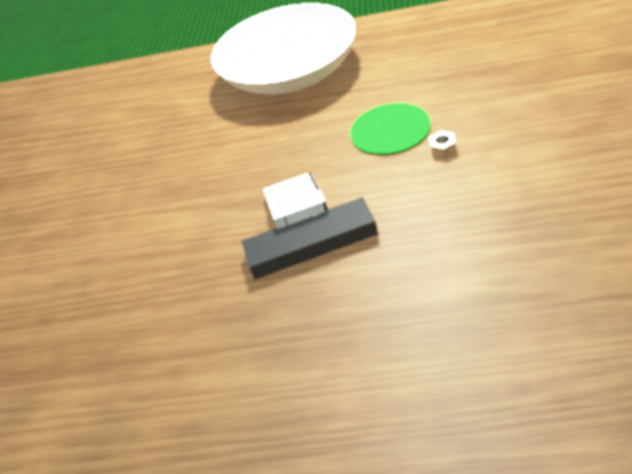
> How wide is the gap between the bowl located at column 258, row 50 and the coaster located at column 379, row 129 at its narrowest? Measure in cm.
7 centimeters.
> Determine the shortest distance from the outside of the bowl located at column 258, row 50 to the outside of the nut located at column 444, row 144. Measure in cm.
17 centimeters.
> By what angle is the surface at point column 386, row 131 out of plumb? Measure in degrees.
90°.
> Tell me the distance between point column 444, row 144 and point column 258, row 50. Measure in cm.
35 centimeters.
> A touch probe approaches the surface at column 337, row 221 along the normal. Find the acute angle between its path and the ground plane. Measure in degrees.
90°.
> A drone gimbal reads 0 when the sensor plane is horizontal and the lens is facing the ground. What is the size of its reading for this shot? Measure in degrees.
47°.
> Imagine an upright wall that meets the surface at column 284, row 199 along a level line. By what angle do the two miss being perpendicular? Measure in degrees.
15°.
